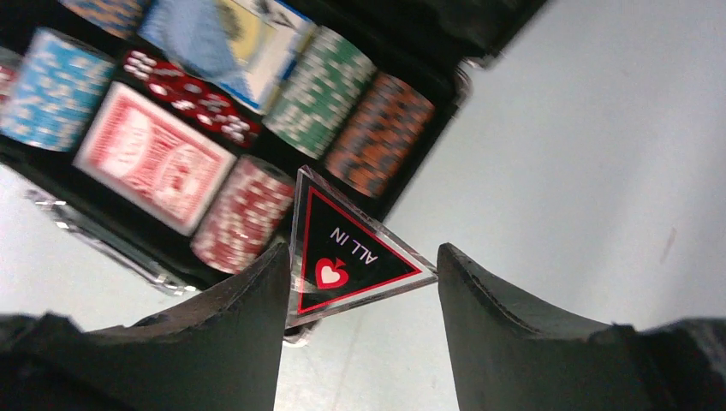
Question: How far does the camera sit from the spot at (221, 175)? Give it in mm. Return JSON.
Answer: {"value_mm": 241}

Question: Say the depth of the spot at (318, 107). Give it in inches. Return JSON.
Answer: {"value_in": 8.4}

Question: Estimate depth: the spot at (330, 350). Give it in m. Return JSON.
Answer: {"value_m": 0.280}

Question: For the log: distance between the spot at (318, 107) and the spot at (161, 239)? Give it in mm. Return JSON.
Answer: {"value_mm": 135}

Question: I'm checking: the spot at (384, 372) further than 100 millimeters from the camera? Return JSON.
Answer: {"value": true}

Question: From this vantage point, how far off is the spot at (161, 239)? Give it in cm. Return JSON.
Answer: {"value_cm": 23.9}

